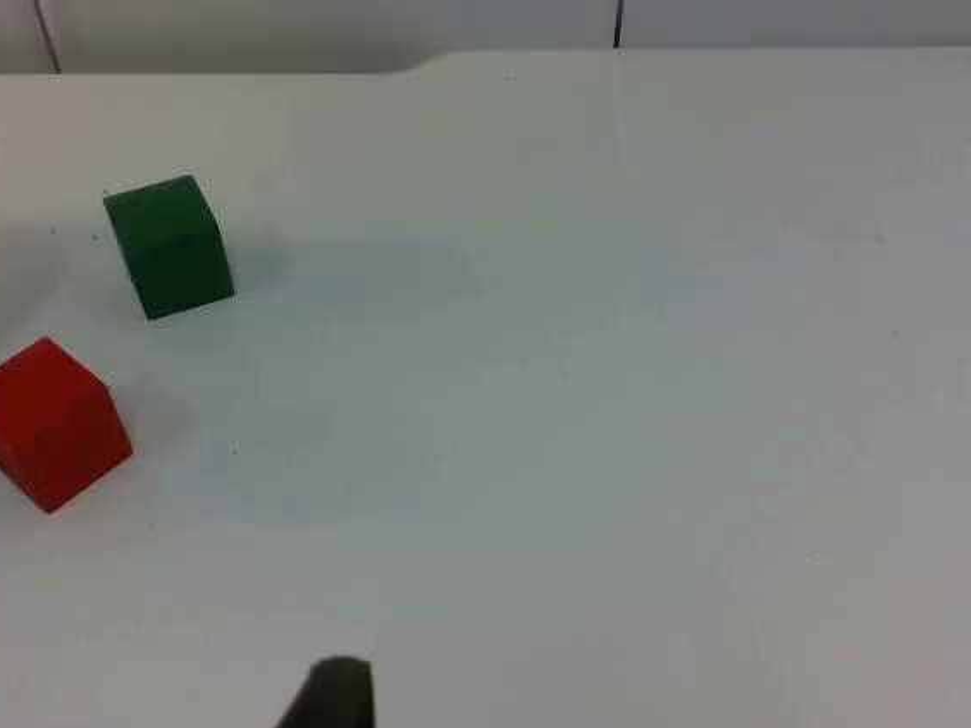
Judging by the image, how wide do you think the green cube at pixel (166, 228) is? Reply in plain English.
I'd estimate 0.05 meters.
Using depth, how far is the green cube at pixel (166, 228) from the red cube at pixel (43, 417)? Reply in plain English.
It's about 0.13 meters.
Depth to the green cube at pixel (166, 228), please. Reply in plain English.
Depth: 0.54 meters.
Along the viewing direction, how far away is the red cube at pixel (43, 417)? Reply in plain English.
Approximately 0.46 meters.
